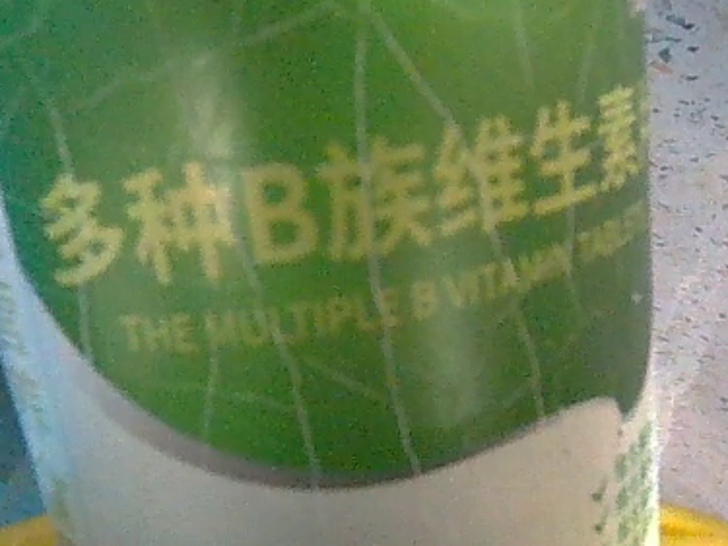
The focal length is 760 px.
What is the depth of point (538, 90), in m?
0.041
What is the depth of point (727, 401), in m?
0.247
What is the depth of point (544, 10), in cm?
4.0
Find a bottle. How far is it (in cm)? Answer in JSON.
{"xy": [280, 59], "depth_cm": 3.7}
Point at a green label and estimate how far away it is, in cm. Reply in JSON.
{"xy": [315, 102], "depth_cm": 3.8}
